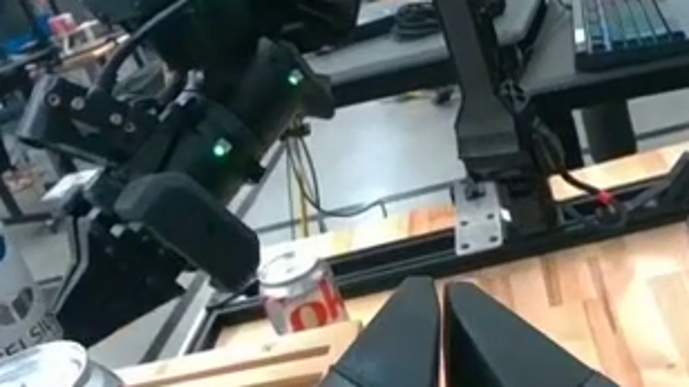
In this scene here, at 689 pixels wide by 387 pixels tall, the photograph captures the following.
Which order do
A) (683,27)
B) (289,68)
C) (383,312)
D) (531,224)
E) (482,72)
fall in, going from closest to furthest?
(383,312), (289,68), (482,72), (531,224), (683,27)

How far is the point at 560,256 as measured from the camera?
73.0 cm

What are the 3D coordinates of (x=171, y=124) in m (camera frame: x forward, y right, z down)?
(0.369, -0.087, -0.035)

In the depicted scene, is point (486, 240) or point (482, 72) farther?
point (486, 240)

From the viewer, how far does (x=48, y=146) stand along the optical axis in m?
0.354

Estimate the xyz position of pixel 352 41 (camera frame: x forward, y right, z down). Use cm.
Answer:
(128.5, 1.5, -27.0)

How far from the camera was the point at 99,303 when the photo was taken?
35.6 cm

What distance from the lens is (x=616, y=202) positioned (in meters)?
0.740

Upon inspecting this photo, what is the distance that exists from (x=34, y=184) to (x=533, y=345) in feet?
16.334

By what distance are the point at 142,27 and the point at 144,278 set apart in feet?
0.401

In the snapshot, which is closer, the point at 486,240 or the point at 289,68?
the point at 289,68

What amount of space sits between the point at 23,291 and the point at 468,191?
2.105 ft

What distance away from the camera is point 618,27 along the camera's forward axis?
1.049 m

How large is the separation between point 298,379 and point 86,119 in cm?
17.4

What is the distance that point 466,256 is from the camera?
2.483ft

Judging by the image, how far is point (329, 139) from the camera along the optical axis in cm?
406.4

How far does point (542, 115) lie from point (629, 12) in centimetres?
26.7

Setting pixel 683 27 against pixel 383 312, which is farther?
pixel 683 27

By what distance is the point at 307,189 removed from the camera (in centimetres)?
145.5

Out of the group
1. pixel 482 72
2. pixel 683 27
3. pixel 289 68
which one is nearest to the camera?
pixel 289 68

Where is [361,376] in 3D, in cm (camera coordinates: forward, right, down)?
(7.3, 0.2, 1.8)

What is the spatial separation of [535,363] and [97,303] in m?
0.315

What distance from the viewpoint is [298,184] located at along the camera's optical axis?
143.8cm
